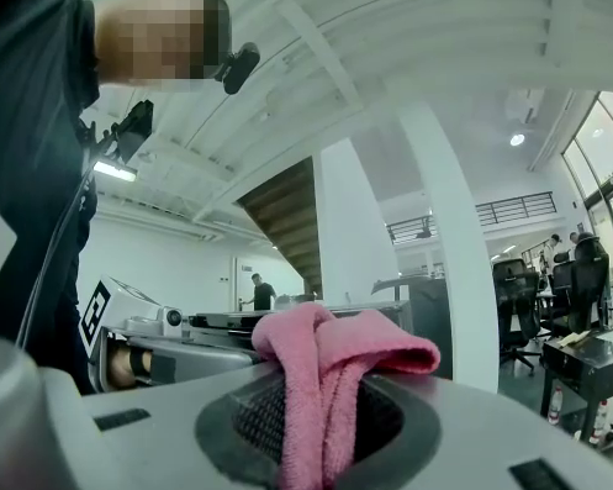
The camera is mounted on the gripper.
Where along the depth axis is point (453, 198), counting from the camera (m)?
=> The camera is 0.810 m from point (453, 198).
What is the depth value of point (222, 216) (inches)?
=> About 120.9 in from the camera.
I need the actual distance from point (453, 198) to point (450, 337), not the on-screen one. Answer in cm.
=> The distance is about 93.3 cm.
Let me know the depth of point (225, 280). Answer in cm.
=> The depth is 358.4 cm.
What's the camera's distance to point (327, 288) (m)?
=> I'd say 1.451 m.
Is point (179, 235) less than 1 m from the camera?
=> no
